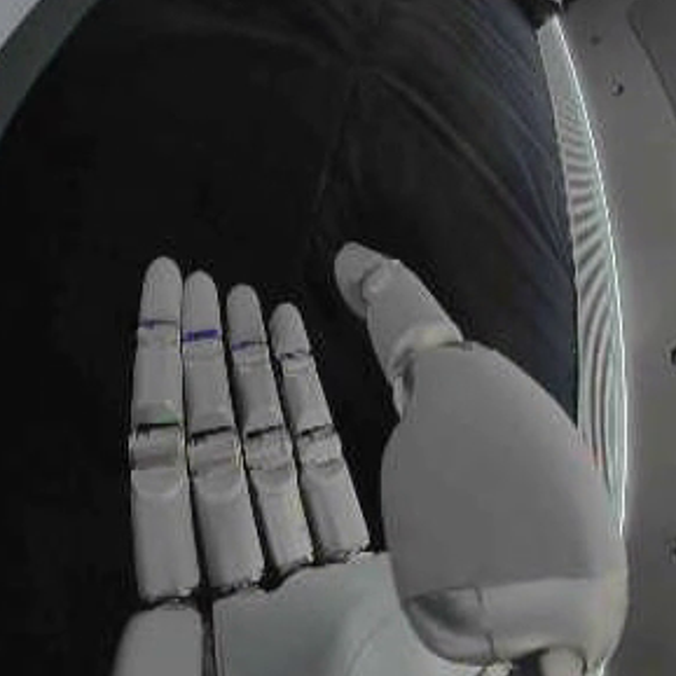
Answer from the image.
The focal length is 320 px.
Relative to the camera, the surface at (x=581, y=288) sits at a depth of 53.4 inches.
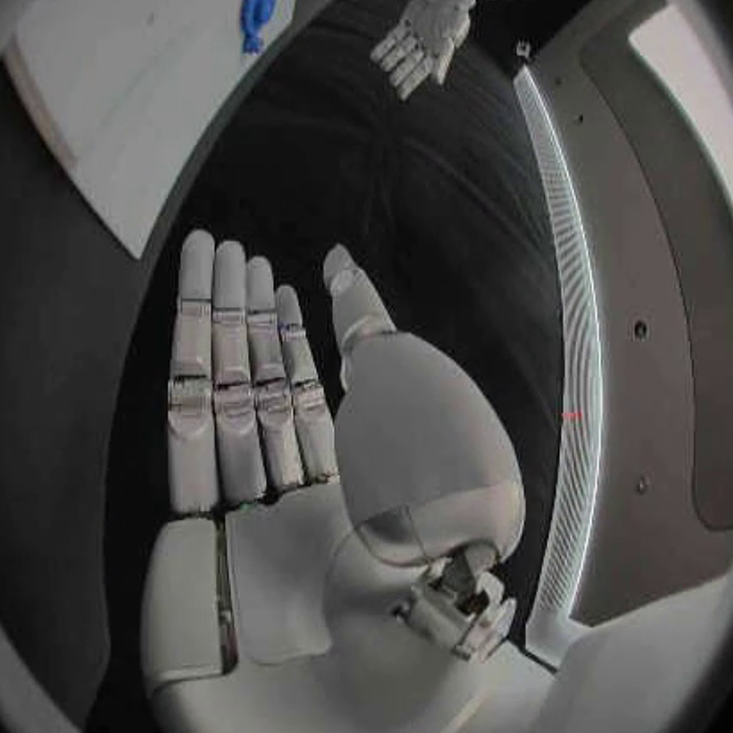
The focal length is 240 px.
Relative to the camera, the surface at (x=540, y=303) sits at a depth of 48.0 inches.
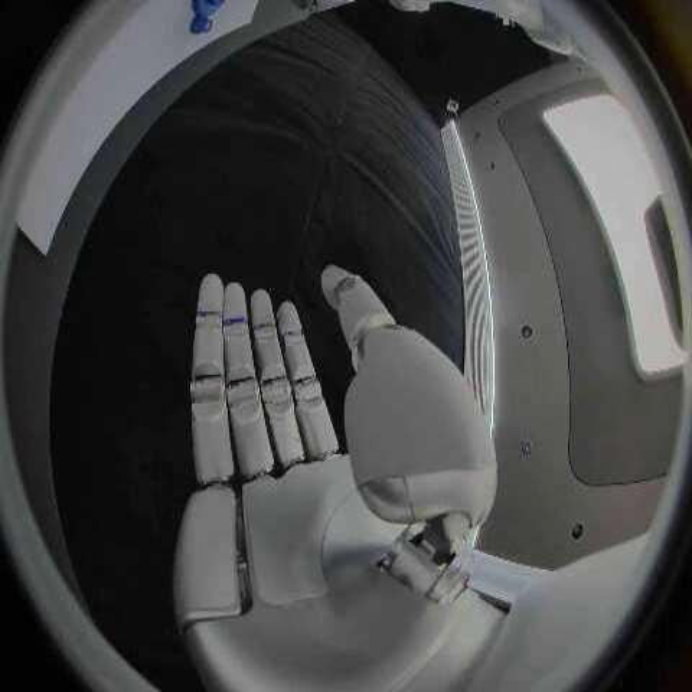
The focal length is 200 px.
Relative to the camera, the surface at (x=463, y=242) sits at a depth of 63.7 inches.
